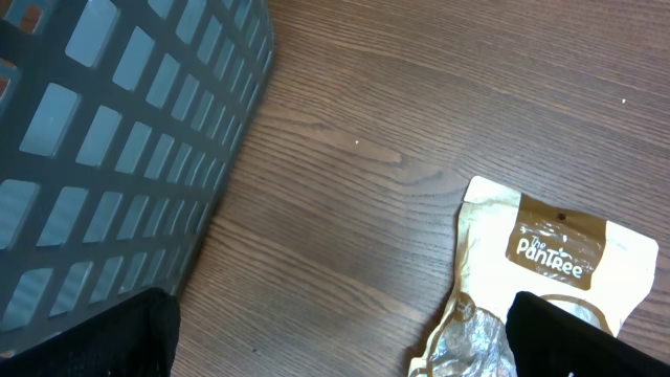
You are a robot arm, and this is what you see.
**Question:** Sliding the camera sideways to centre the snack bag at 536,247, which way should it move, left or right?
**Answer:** Right.

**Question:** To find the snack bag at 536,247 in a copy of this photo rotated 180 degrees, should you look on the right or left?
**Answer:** Left.

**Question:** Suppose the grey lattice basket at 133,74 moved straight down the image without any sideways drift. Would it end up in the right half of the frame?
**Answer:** No.

